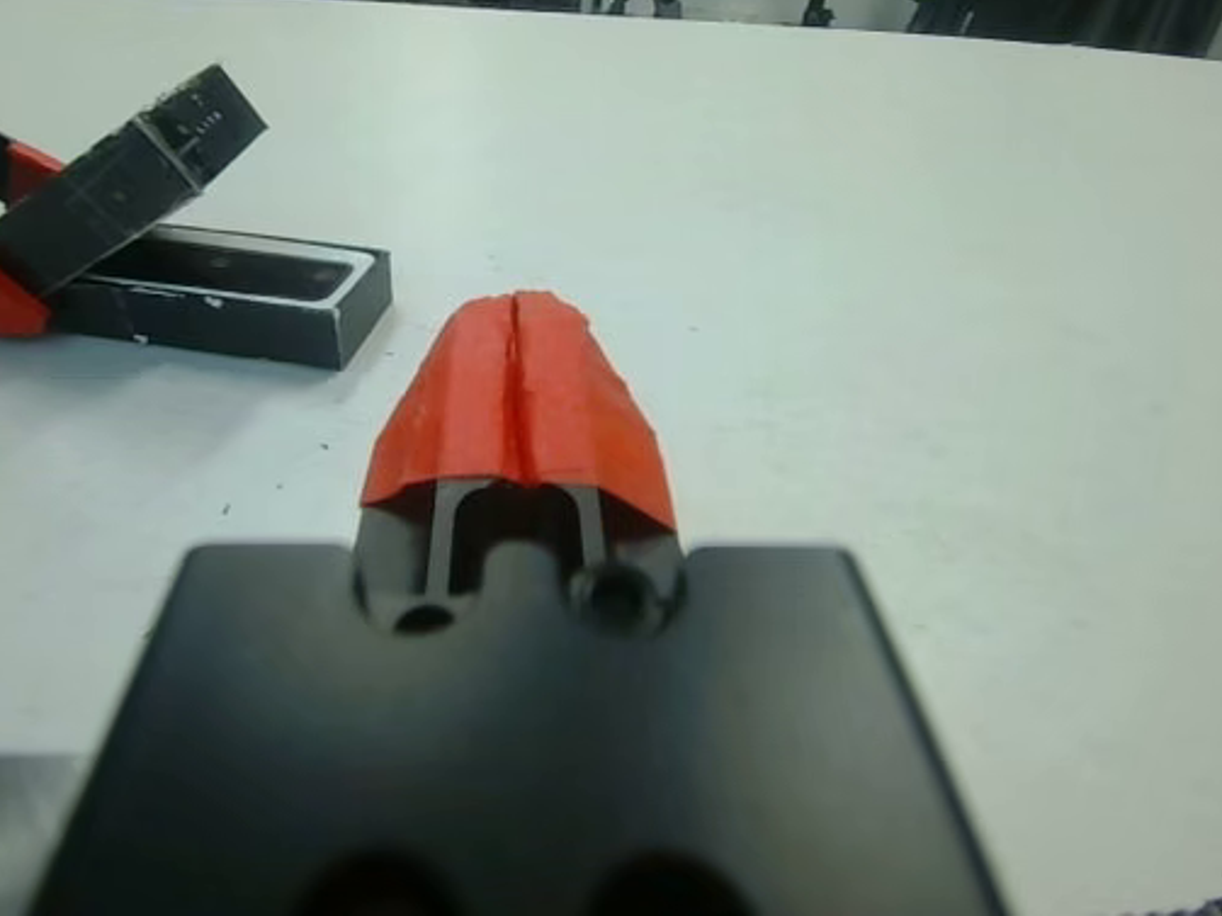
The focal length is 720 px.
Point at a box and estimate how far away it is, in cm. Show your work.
Position in the image: (229, 329)
Edges: (87, 276), (383, 313)
Size in the image = √((383 − 87)² + (313 − 276)²) = 298 px
Physical size ≈ 9.5 cm
Depth = focal length × physical size ÷ size in the image = 720 × 9.5 ÷ 298 = 23.0 cm
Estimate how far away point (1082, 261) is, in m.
0.298
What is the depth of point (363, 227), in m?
0.313
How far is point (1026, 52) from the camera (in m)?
0.559
